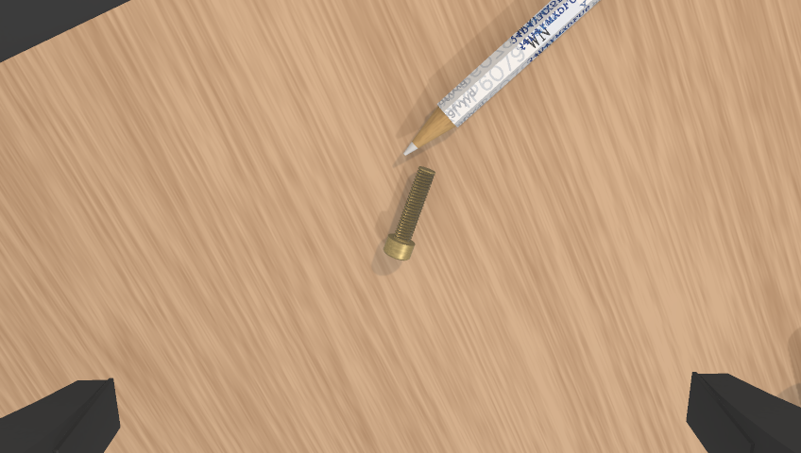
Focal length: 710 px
> Quick one: lateral offset from the jaws to the point at [658, 142] in cm? Number only. Positive means right.
7.0
> Robot: what's my move to the bolt in my own frame, on all axes in cm? Number only. Positive means right and up and forward.
[0.2, 1.1, 7.3]
> In image space from the wrist cam, does the gripper go up or down toward the point at [799, 63]?
up
> I need the approach-axis distance from the fingertips to the point at [658, 142]. Answer in cm. Number only.
8.1
> Determine if the end effector, advanced 19 centimetres along its pointing direction, would still be short of the point at [799, 63].
No.
> If the jaws kept going straight ahead, would they pass within 1 centimetre of the point at [391, 336]?
No.
> Along the direction of approach, how far does the point at [391, 336] lie ahead of the tips in cm? Number only.
7.8
> How far laterally do the gripper fingers have to travel to be aligned with the point at [799, 63] in cm? Number only. Use signs: + is right.
10.5
